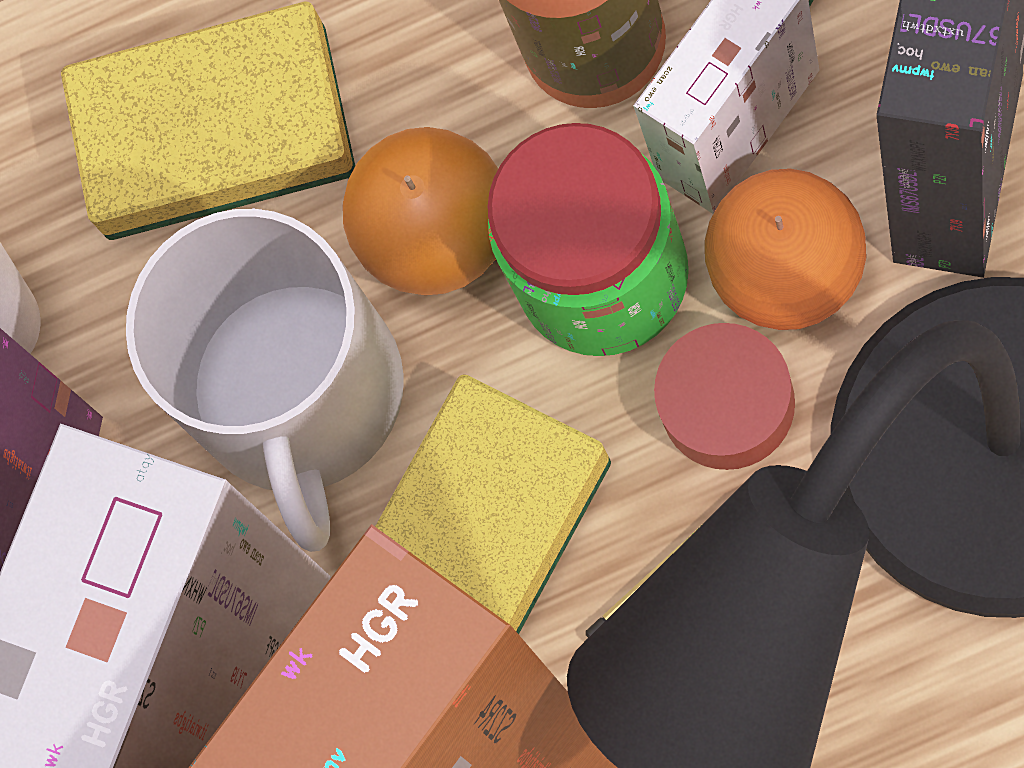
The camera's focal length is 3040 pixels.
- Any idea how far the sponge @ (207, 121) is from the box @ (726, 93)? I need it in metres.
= 0.224
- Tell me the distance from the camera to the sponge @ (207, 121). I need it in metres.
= 1.228
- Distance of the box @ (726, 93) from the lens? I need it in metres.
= 1.133
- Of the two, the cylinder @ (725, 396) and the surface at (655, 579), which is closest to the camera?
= surface at (655, 579)
